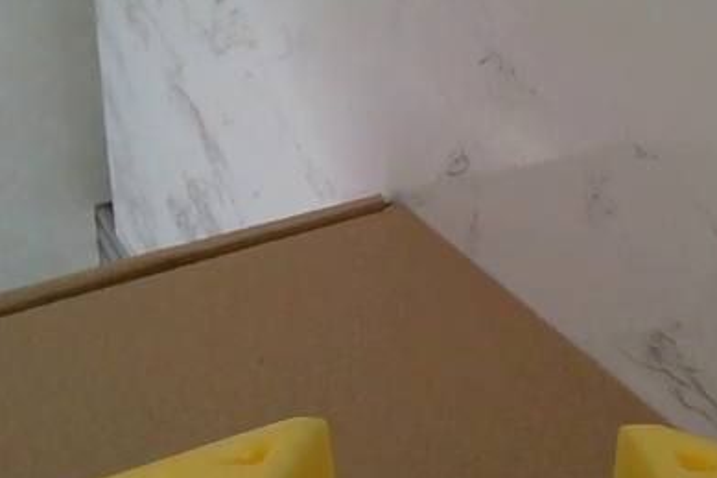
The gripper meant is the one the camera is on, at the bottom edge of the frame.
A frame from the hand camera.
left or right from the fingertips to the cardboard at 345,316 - Left.
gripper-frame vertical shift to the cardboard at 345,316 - Down by 4.8 cm.
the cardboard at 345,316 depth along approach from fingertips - 9.7 cm.
